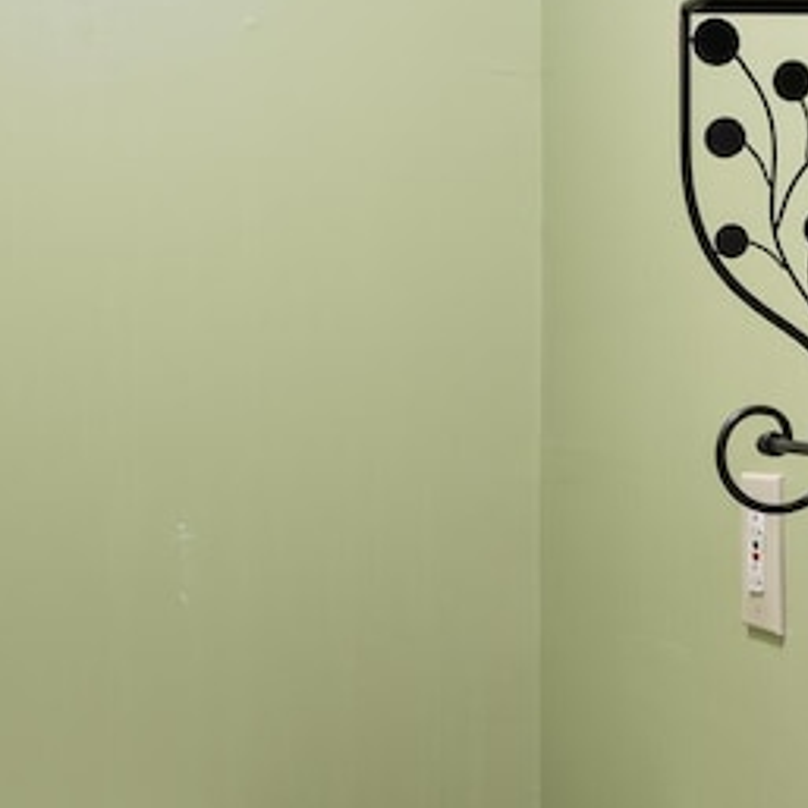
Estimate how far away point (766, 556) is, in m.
1.531
